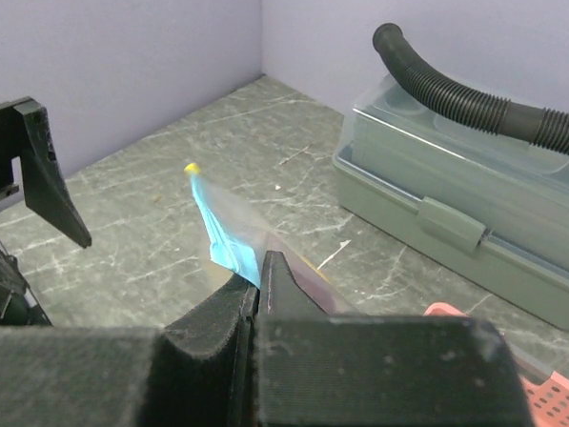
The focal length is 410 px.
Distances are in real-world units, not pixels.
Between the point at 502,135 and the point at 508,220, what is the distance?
111 millimetres

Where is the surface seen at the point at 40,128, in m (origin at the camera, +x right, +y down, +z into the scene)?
(-0.193, -0.067, 0.323)

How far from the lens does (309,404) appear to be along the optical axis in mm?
30

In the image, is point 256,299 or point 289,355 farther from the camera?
point 256,299

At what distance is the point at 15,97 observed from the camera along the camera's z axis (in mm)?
699

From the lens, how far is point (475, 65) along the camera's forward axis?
0.664 m

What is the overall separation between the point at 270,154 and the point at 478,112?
0.436m

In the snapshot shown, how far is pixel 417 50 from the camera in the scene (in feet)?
2.371

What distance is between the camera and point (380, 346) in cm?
3.3

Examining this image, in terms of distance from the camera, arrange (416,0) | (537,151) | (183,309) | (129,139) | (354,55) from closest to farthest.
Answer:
(537,151)
(183,309)
(416,0)
(354,55)
(129,139)

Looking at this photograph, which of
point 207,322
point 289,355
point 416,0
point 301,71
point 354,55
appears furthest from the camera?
point 301,71

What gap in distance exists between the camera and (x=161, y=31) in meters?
0.827

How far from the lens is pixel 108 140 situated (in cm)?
87.2

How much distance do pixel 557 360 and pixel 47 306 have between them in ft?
2.412

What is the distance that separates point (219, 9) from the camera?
899mm

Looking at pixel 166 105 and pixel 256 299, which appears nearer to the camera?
pixel 256 299

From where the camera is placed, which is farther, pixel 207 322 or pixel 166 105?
pixel 166 105

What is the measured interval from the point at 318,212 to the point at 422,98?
0.271 meters

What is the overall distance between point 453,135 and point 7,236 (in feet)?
2.457

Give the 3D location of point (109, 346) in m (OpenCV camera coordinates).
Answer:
(-0.014, 0.010, 0.033)

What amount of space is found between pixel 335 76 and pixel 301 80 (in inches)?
4.61

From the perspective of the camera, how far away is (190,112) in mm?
989

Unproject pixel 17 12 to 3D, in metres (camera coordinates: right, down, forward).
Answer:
(-0.419, -0.315, 0.635)
